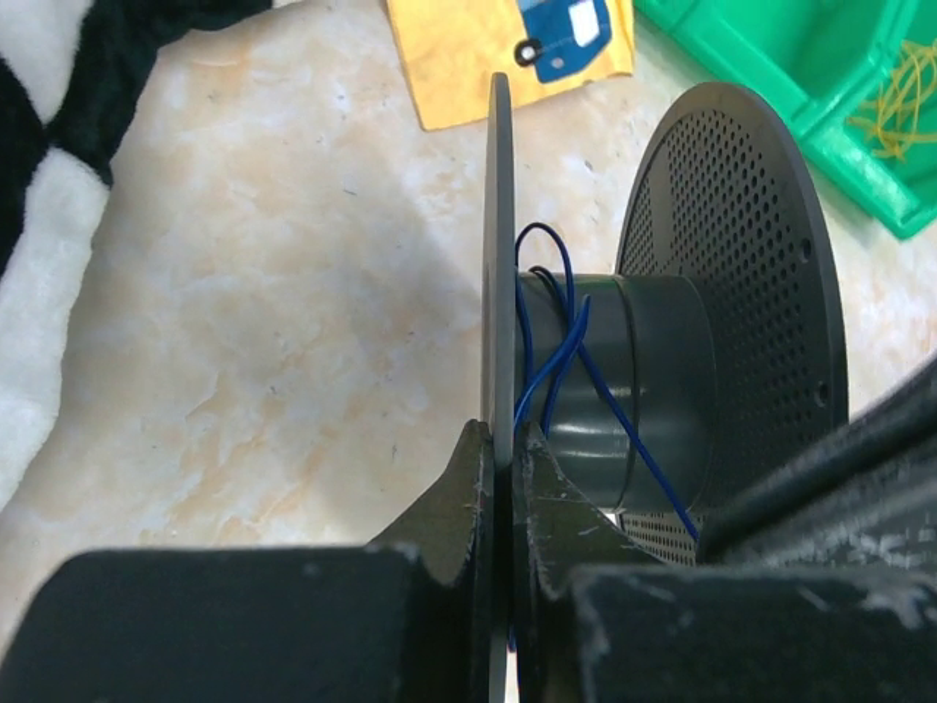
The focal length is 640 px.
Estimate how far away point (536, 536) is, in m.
0.080
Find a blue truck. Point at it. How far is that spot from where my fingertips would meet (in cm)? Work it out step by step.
Where the fingertips would meet: at (508, 434), depth ~ 14.9 cm
Blue truck: at (586, 32), depth ~ 36.8 cm
Forward = object depth - fingertip depth = 36.8 - 14.9 = 21.9 cm
Right of the fingertips ~ 4.6 cm
Down from the fingertips ~ -20.5 cm
Total distance = sqrt(forward**2 + right**2 + down**2) = sqrt(21.9**2 + 4.6**2 + (-20.5)**2) = 30.3 cm
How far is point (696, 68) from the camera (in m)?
0.462
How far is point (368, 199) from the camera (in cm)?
35.4
